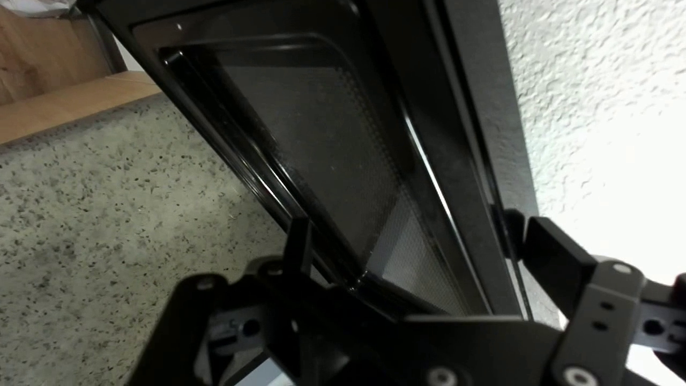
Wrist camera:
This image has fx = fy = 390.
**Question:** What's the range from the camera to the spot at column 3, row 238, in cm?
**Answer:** 27.1 centimeters

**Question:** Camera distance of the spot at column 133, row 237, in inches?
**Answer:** 12.9 inches

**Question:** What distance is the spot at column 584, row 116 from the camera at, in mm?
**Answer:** 231 millimeters

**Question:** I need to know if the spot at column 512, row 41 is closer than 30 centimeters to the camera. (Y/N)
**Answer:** Y

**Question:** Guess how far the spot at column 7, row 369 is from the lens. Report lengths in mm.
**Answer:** 291 millimeters

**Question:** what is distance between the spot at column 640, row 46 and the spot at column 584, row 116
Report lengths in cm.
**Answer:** 4.4 centimeters

